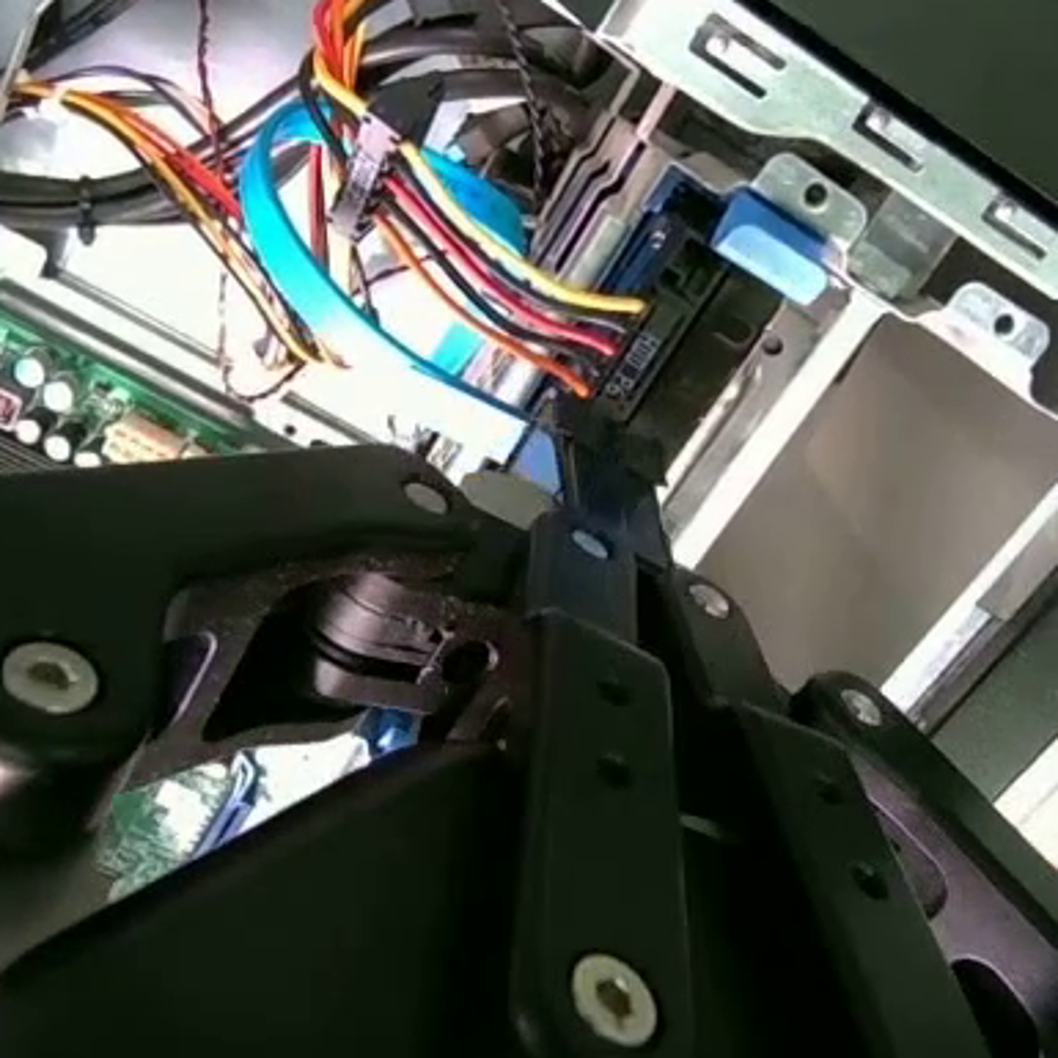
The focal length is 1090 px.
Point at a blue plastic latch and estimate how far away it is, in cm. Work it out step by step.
Position in the image: (759, 237)
Edge pixels: (725, 216), (829, 283)
Apparent span = sqrt((829 - 725)^2 + (283 - 216)^2) = 124 px
Actual span: about 1.8 cm
Depth = focal length * actual span / apparent span = 1090 * 1.8 / 124 = 15.8 cm
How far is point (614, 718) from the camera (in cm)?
9.1
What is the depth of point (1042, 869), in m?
0.107
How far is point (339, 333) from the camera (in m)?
0.156
